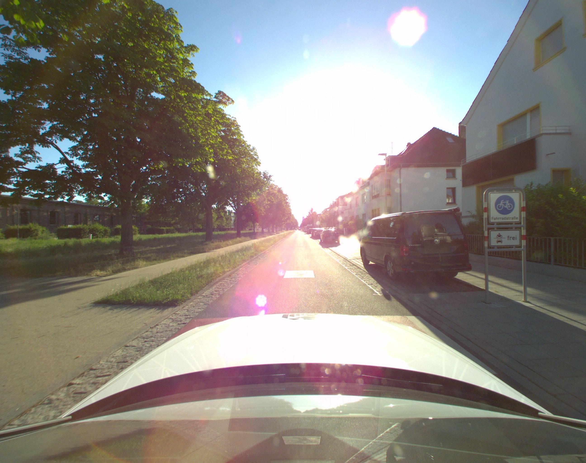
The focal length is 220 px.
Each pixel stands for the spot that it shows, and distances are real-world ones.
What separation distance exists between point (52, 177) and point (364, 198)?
3206cm

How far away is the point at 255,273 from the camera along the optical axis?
7.84 metres

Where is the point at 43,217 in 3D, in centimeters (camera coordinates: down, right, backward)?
(-228, -4574, -3956)

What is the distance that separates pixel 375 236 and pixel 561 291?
447 centimetres

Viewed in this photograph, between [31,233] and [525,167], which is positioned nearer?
[525,167]

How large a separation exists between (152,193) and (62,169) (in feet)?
13.3

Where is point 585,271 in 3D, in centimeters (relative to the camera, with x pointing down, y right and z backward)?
(98, 693, -527)

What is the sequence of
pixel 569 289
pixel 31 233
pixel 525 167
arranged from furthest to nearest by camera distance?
pixel 31 233 → pixel 525 167 → pixel 569 289

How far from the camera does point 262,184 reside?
19.4 metres

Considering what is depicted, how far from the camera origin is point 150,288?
5458 millimetres

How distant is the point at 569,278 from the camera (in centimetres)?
557

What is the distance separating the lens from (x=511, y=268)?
7108 mm

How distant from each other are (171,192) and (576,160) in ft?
67.6

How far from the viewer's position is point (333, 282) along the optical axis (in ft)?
20.4

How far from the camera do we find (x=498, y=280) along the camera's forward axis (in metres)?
5.87

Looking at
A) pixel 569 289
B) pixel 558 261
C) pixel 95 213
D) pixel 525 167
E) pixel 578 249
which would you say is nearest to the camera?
pixel 569 289

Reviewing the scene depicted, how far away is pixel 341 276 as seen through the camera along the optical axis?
7076mm

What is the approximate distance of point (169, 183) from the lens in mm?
16039

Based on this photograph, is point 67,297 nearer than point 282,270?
Yes

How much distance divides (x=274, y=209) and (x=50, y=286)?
138 ft

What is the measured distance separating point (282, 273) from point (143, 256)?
7.48 metres

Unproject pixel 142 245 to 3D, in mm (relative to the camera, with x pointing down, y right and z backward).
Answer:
(1137, -11634, -16544)

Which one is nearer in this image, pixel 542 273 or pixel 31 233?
pixel 542 273
